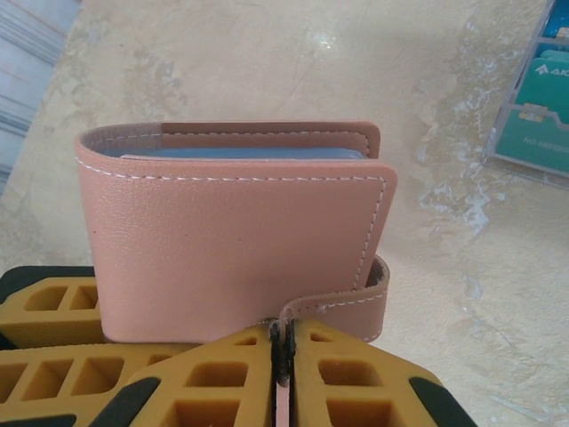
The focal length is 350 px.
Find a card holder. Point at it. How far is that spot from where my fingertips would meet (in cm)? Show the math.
Where the fingertips would meet: pixel (284, 337), depth ≈ 9.4 cm
Card holder: pixel (232, 250), depth ≈ 7.9 cm
Forward = object depth - fingertip depth = 7.9 - 9.4 = -1.5 cm
Right of the fingertips ≈ -1.2 cm
Down from the fingertips ≈ -2.5 cm
Straight-line distance = sqrt(forward^2 + right^2 + down^2) = sqrt((-1.5)^2 + (-1.2)^2 + (-2.5)^2) = 3.2 cm
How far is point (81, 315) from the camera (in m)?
0.104
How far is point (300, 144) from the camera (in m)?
0.088
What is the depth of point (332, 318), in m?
0.091
